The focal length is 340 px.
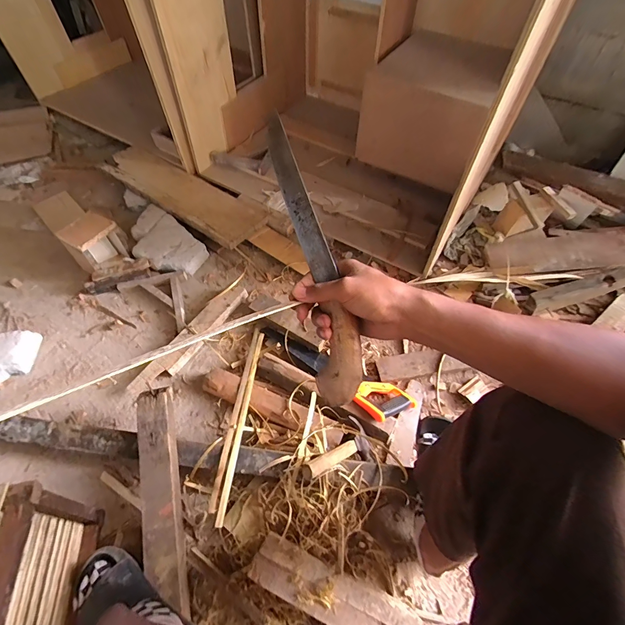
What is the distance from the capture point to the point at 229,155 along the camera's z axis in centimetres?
129.1

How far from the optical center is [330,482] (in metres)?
0.713

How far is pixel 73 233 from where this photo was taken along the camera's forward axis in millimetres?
973

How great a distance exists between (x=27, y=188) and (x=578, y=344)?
1.733 metres

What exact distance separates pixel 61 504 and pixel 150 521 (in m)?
0.159

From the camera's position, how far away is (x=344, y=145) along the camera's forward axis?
1341 millimetres

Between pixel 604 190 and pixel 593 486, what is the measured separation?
118.1cm

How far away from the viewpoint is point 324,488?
708mm

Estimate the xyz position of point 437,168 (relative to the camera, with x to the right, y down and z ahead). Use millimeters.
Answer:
(406, -469, 1115)

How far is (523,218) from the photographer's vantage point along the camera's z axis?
104.0 cm

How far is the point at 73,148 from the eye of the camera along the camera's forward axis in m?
1.428

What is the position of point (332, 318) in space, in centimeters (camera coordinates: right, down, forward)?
(2.2, 0.6, 37.8)

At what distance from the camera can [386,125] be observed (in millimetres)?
1085

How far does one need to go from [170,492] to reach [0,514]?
261 millimetres

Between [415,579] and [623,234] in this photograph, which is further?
[623,234]

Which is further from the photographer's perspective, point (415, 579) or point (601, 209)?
point (601, 209)

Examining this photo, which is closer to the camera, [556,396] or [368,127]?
[556,396]

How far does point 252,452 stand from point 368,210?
2.714 feet

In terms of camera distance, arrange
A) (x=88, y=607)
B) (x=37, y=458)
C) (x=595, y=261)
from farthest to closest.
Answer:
(x=595, y=261)
(x=37, y=458)
(x=88, y=607)

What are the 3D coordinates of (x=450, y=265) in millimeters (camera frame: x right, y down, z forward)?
(446, -154, 1109)

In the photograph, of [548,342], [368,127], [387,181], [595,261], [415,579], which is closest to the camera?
[548,342]

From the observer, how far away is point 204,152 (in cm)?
126.2

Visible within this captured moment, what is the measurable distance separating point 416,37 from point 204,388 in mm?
1295
